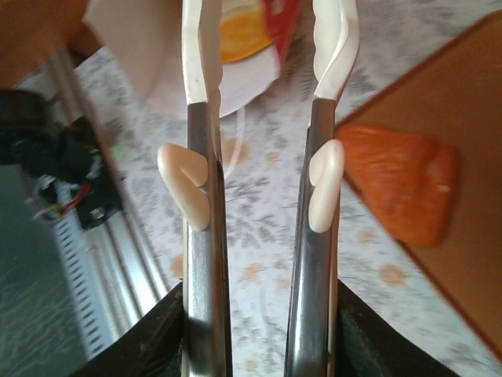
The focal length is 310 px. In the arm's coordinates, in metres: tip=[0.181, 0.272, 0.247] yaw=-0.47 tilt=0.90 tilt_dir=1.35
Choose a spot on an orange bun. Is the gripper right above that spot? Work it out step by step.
Orange bun: at (400, 188)
Where the gripper would land: (258, 293)
Offset right in the image ≈ 0.079 m
Offset up in the image ≈ 0.102 m
Image right, in the arm's axes = (cos(yaw), sin(yaw)) = (cos(-0.47), sin(-0.47)) = (0.892, -0.453)
Image up, in the arm's axes = (-sin(yaw), cos(yaw)) = (0.453, 0.892)
Move = offset right × image right + offset up × image up = 0.079 × (0.892, -0.453) + 0.102 × (0.453, 0.892) = (0.117, 0.055) m
Goal = tip + move = (0.181, 0.272) + (0.117, 0.055) = (0.298, 0.327) m
Length of the move = √(0.117² + 0.055²) = 0.129 m
Lined up (within 0.02 m)? 0.129 ≥ 0.02, so no
